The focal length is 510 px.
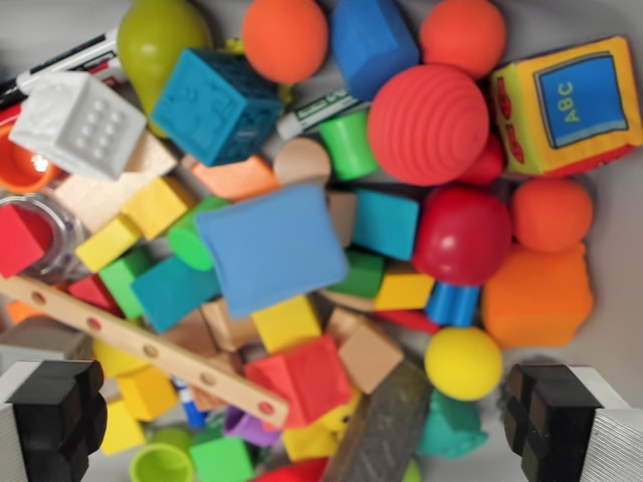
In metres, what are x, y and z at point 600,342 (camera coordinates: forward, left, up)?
(0.442, -0.234, -0.086)

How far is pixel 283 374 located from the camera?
0.377 m

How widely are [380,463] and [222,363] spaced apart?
0.492 ft

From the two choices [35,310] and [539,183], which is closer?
[539,183]

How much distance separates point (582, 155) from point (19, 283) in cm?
43.1

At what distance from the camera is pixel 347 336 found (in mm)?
427

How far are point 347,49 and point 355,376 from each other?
0.824 feet

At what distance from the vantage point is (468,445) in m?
0.428

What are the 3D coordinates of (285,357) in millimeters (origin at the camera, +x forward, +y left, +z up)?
(378, 32, -86)

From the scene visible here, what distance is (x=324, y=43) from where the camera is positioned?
0.350 meters

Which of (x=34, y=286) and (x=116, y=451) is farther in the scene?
(x=116, y=451)

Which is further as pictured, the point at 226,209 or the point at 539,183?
the point at 539,183

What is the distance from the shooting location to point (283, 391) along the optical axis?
38.1 centimetres

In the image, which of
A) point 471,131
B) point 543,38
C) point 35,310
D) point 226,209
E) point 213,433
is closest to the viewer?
point 471,131

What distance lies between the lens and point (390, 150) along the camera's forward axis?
0.343 metres

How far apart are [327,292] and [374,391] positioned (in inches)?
3.52

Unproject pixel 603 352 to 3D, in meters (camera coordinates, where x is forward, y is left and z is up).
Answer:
(0.443, -0.237, -0.095)

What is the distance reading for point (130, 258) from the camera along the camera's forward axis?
15.85 inches

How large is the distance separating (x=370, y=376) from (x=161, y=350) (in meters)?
0.166

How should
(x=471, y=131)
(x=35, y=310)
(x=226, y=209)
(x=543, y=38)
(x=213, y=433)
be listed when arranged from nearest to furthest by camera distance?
1. (x=471, y=131)
2. (x=226, y=209)
3. (x=543, y=38)
4. (x=35, y=310)
5. (x=213, y=433)

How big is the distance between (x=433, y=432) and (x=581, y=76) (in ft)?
0.963

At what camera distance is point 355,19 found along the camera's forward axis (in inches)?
13.39

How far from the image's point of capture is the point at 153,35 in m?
0.338
